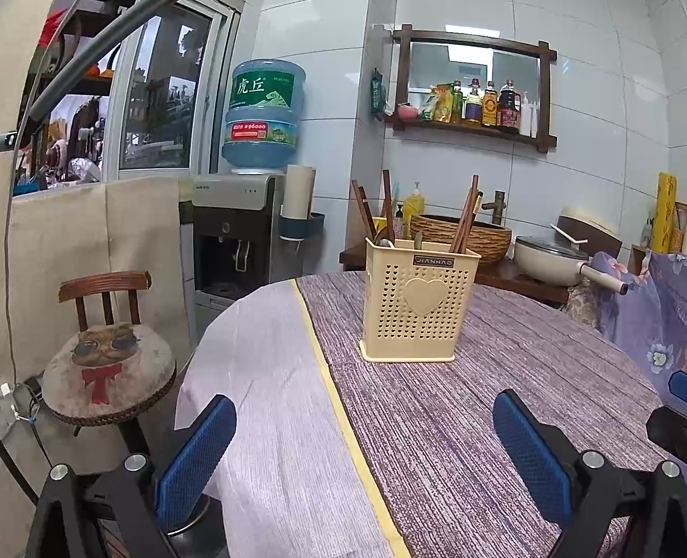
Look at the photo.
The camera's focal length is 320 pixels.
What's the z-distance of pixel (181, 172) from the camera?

Its depth is about 98.4 centimeters.

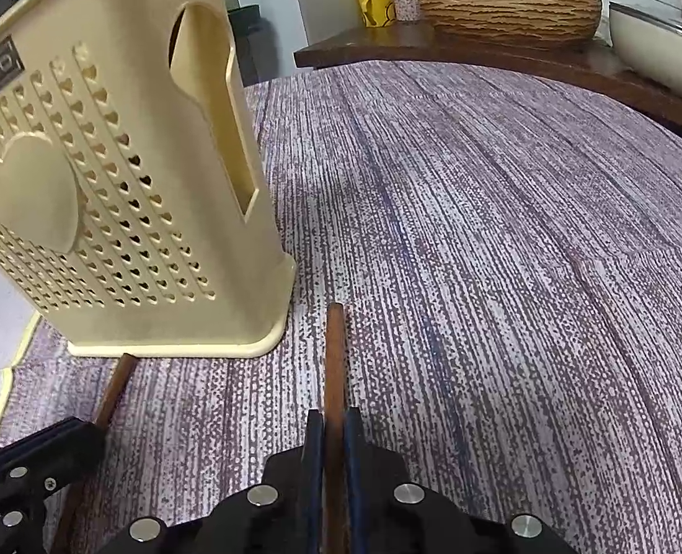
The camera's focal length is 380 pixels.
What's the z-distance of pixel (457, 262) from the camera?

Its depth is about 17.7 centimeters.

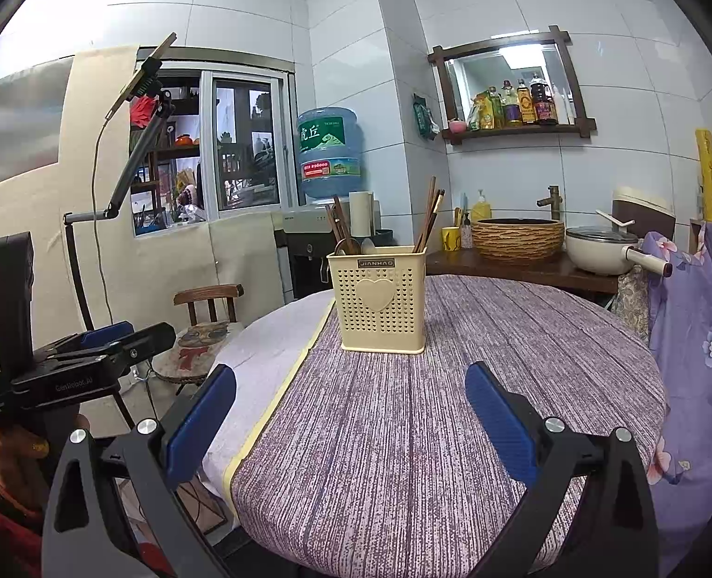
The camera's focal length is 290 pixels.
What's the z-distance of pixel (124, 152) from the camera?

Its depth is about 67.5 centimeters.

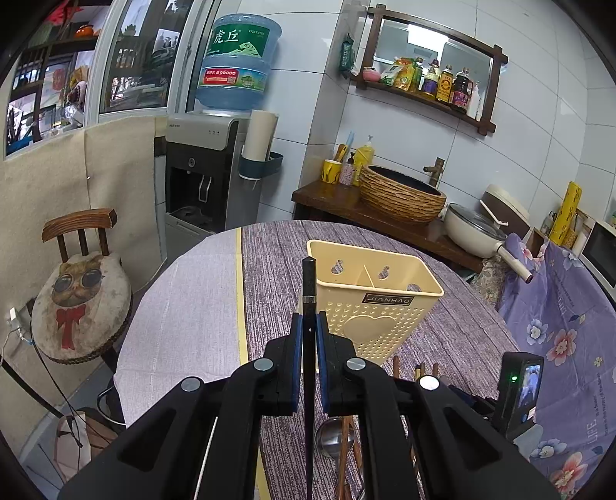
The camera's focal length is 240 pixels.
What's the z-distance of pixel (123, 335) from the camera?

Its depth is about 37.4 centimeters.

